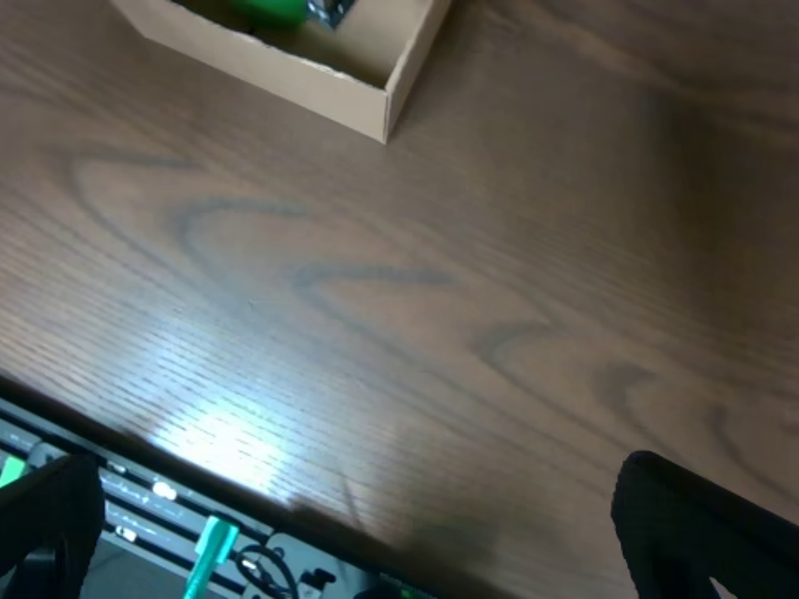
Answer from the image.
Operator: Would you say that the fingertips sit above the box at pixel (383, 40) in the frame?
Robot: no
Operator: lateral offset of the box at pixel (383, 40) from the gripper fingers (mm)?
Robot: right by 18
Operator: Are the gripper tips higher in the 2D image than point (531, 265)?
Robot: no
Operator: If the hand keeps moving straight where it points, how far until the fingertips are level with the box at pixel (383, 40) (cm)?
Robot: 34.7
